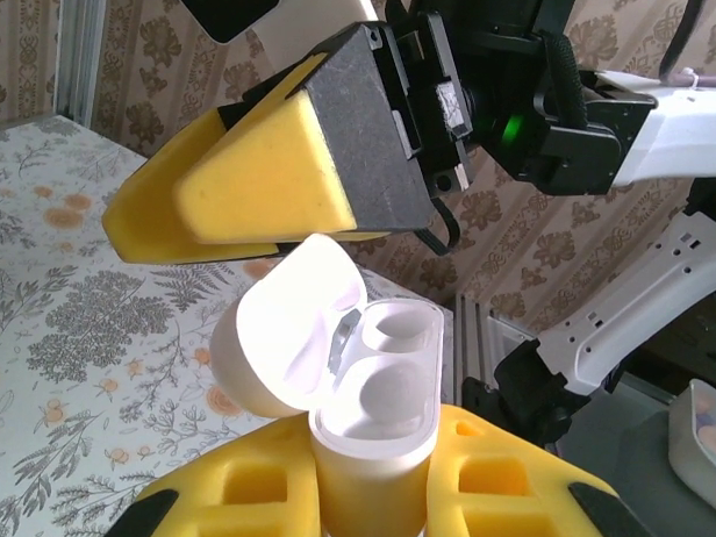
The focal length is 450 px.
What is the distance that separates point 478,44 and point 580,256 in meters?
0.626

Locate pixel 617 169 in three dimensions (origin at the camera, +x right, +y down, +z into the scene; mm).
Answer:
(143, -55, 246)

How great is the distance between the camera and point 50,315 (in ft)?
1.421

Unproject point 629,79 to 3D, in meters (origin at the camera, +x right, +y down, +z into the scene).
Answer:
(0.168, -0.117, 0.276)

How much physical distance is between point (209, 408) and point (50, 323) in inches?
6.70

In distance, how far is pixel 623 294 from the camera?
1.355 ft

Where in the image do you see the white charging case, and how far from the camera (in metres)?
(377, 401), 0.080 metres

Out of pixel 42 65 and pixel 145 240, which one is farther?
pixel 42 65

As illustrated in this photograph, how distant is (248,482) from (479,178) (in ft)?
2.266

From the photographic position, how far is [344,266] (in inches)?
4.32

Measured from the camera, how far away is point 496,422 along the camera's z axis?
1.697 feet

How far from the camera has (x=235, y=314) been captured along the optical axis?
2.66 inches

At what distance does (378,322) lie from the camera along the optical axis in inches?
4.20

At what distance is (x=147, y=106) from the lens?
0.750 m

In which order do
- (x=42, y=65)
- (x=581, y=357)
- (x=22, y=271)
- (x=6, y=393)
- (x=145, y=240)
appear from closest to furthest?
(x=145, y=240), (x=6, y=393), (x=581, y=357), (x=22, y=271), (x=42, y=65)

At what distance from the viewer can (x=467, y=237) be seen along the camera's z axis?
2.478 feet

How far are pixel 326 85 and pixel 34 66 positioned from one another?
0.776m

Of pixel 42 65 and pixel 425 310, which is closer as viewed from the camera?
pixel 425 310
